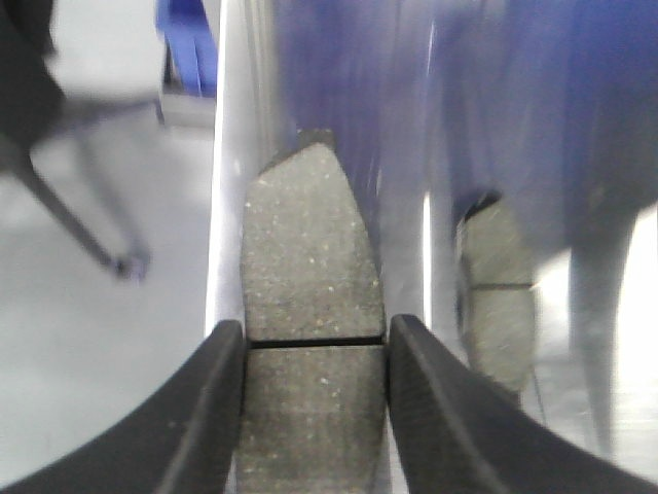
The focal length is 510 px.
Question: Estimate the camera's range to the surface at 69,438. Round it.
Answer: Roughly 99 cm

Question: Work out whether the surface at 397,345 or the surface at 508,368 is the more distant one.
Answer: The surface at 508,368

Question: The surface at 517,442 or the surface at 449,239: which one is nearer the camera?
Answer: The surface at 517,442

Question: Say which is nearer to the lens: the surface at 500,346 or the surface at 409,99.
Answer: The surface at 500,346

